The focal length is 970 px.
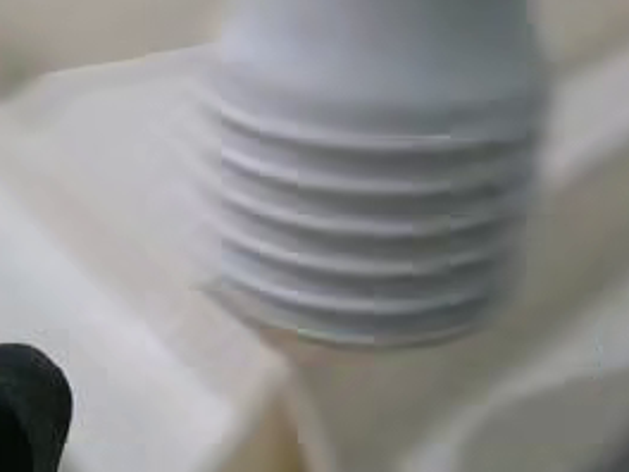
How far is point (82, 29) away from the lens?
358 millimetres

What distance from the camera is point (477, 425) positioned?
180mm

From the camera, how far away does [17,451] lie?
0.09 metres

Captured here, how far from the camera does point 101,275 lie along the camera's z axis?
9.51 inches

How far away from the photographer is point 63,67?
361 millimetres
